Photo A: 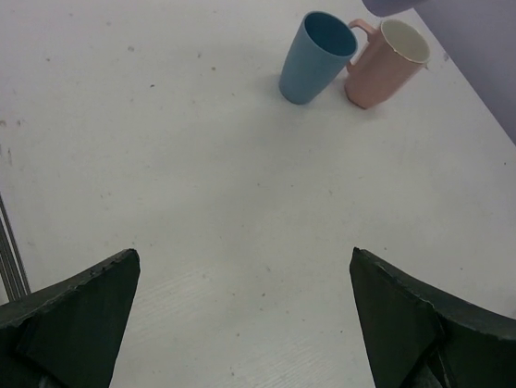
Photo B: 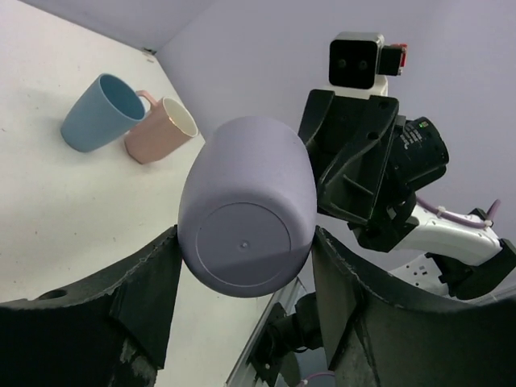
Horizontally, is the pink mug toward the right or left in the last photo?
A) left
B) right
A)

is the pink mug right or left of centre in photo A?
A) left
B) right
B)

